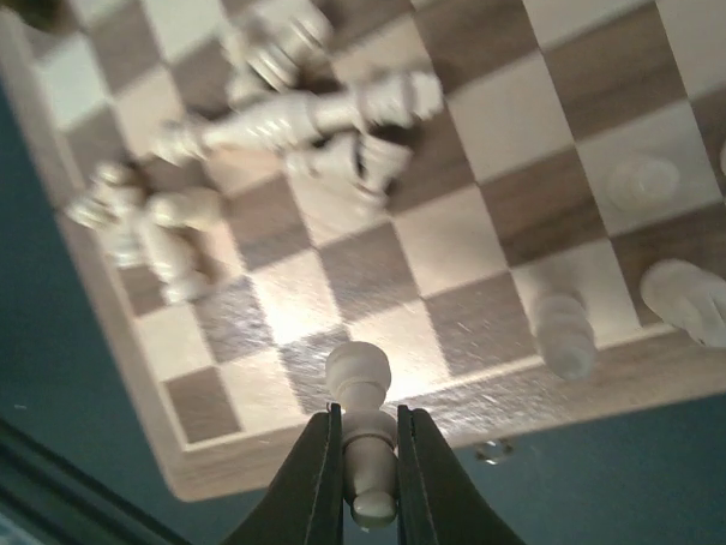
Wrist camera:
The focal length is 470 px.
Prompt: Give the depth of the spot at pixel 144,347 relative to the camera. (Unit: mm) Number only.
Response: 203

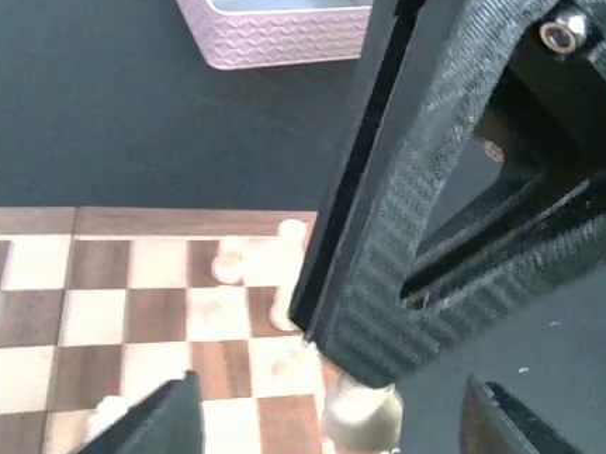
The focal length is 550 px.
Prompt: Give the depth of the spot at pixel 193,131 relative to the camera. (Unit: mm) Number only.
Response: 398

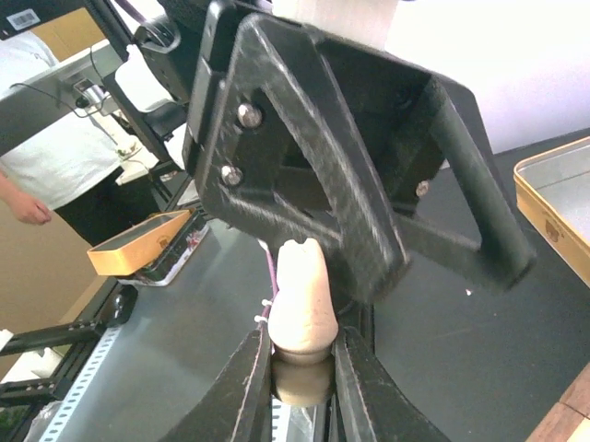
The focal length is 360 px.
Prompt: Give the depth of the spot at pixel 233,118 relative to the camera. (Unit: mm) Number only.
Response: 112

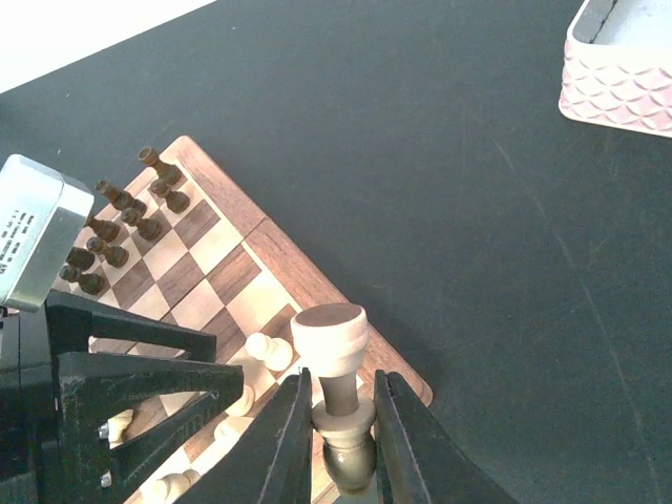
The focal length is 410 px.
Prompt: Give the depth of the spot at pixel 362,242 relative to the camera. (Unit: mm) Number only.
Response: 257

